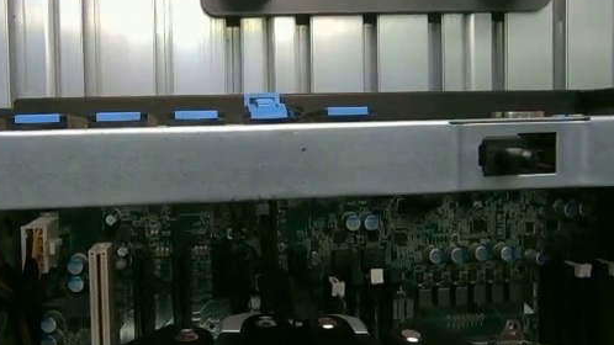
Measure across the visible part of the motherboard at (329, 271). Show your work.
Real size ≈ 28.8 cm
Opposite edges: (43, 294), (563, 254)
Size in the image = √((563 − 43)² + (294 − 254)²) = 522 px
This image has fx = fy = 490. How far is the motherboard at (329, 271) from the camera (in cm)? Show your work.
Depth = focal length × real size ÷ size in the image = 490 × 28.8 ÷ 522 = 27.0 cm
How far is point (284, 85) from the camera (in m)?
0.278
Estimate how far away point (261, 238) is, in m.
0.261
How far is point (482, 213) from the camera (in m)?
0.272
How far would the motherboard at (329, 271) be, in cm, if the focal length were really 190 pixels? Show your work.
Depth = focal length × real size ÷ size in the image = 190 × 28.8 ÷ 522 = 10.5 cm
